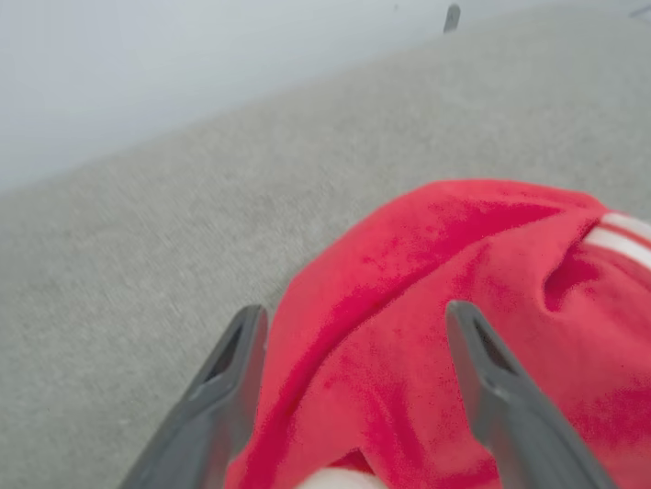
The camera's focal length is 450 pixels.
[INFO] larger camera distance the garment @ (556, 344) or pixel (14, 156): pixel (14, 156)
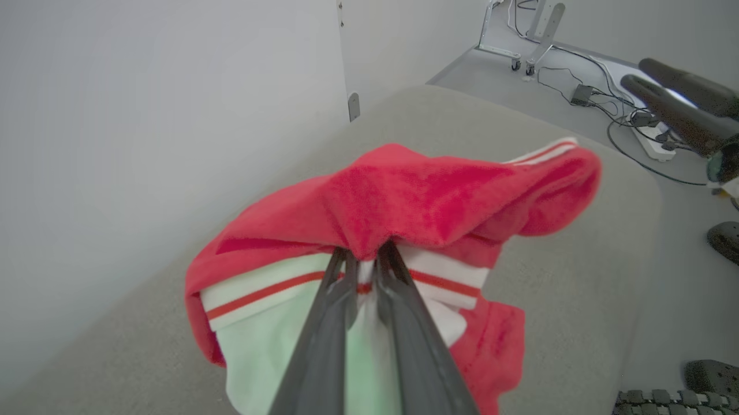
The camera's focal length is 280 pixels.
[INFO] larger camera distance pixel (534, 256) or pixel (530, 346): pixel (534, 256)
